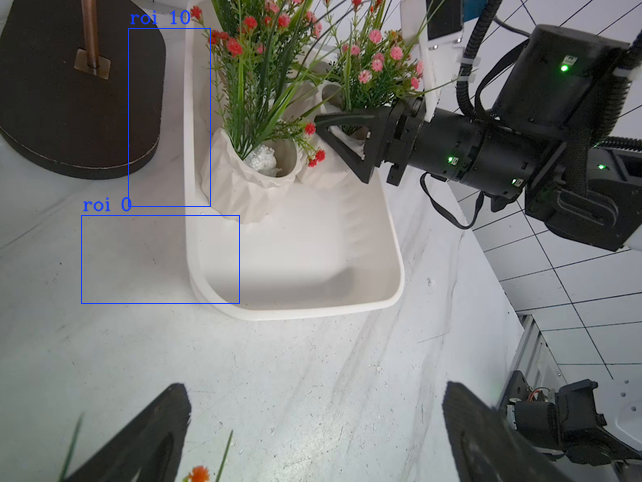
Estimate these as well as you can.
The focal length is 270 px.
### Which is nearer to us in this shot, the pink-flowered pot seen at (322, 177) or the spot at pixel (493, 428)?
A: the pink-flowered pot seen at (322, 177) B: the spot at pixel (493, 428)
B

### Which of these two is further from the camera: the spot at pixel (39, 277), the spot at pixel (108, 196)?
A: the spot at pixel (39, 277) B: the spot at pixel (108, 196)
B

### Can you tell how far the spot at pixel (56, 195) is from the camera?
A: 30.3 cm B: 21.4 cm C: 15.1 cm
B

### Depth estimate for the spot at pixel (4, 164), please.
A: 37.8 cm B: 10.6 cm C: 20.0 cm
C

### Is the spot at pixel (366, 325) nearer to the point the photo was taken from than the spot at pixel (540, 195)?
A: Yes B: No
B

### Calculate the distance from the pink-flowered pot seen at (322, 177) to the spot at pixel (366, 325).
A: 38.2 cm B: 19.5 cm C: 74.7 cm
B

